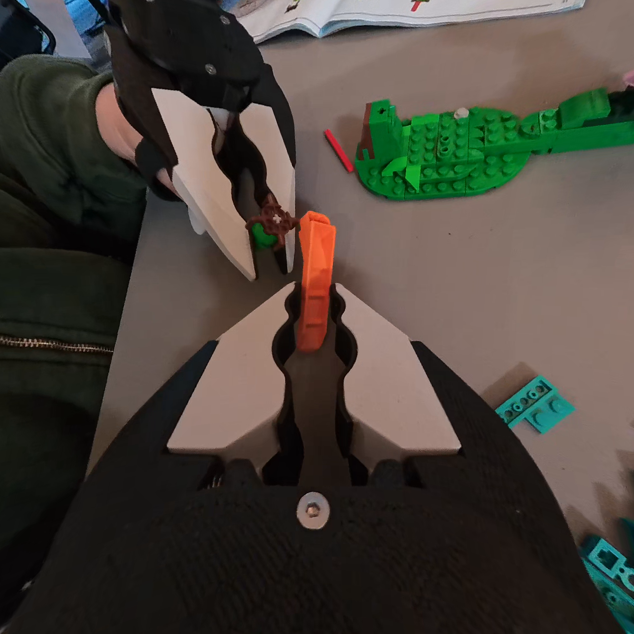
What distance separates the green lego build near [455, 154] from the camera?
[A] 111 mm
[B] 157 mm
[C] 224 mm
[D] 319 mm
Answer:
B
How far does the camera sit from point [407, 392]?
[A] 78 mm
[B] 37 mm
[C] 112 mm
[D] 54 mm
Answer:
A
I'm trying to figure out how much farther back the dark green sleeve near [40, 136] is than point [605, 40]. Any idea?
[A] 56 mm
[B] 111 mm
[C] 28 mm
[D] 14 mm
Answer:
C
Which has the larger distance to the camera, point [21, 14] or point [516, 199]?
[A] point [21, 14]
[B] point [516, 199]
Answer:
A
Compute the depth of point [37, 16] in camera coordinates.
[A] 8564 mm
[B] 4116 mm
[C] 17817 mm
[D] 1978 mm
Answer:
D
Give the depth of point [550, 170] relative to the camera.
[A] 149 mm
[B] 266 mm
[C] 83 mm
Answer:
A
